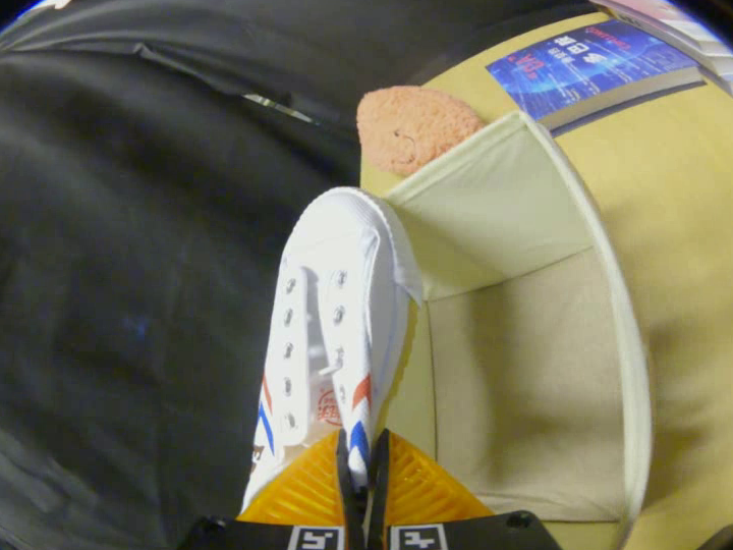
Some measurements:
In the actual world, the point at (514, 151) is how far from the point at (340, 178)? A rough figure will do.
approx. 569 mm
What's the 3D distance the point at (122, 356) to the point at (390, 352)? A rough figure will do.
approx. 411 mm
the camera and the point at (122, 356) more than 900 mm apart?
no
